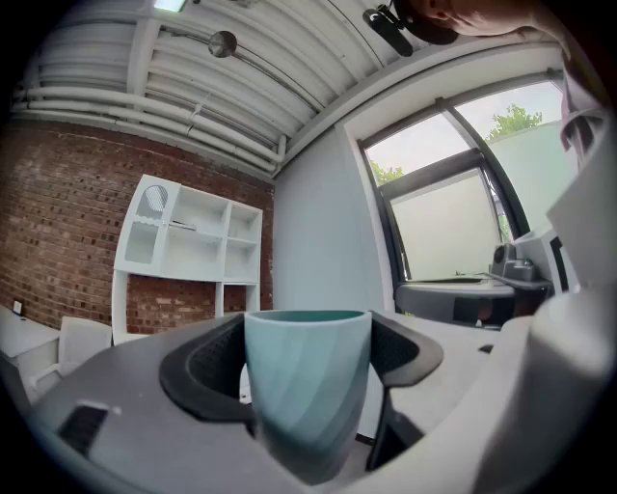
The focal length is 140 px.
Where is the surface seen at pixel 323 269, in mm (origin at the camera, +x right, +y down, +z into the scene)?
(110, 183, 1077)

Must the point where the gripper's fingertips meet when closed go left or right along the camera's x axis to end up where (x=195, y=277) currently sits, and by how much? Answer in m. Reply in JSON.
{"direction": "left", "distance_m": 0.736}

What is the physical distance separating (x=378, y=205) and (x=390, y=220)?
0.514 feet

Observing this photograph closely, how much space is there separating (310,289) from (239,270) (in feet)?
2.143

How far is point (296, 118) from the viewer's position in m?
1.291

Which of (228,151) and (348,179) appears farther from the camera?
(228,151)

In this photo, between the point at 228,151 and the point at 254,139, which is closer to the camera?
the point at 228,151

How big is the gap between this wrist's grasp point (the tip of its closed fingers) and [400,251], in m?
1.031

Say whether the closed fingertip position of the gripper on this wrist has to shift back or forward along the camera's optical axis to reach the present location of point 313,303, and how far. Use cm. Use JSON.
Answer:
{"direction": "forward", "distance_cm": 97.5}

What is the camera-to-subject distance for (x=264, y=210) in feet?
5.472

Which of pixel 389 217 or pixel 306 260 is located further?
pixel 306 260

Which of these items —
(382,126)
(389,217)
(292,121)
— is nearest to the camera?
(389,217)

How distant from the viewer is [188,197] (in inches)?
35.55

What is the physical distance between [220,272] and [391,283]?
3.842ft

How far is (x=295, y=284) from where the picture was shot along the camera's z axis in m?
1.261

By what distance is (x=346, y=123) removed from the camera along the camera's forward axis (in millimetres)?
1120

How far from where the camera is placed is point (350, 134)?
1173 millimetres

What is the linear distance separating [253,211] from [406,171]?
1.359m

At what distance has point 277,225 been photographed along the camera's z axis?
64.56 inches

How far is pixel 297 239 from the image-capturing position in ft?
4.422

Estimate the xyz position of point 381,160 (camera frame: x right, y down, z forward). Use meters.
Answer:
(0.680, -0.795, 1.171)

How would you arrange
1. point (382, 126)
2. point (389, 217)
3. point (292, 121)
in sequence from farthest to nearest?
1. point (292, 121)
2. point (382, 126)
3. point (389, 217)

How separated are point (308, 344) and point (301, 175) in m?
1.643

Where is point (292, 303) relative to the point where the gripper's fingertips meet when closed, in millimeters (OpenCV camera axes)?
(-153, 469, 1139)

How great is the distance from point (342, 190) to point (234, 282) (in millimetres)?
1054

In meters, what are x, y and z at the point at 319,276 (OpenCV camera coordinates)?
(0.083, 0.238, 1.094)

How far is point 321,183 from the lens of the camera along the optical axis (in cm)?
125.0
